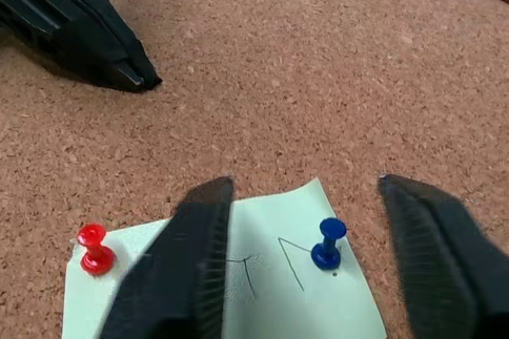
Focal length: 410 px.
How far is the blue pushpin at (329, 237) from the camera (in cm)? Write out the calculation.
Physical span ≈ 1.4 cm
Edge pixels: (323, 269), (333, 217)
Span in the image = √((333 - 323)² + (269 - 217)²) = 53 px
Distance from the camera = focal length · physical span / span in the image = 410 · 1.4 / 53 = 10.8 cm
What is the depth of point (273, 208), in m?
0.12
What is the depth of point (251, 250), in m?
0.11
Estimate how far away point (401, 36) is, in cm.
17.8
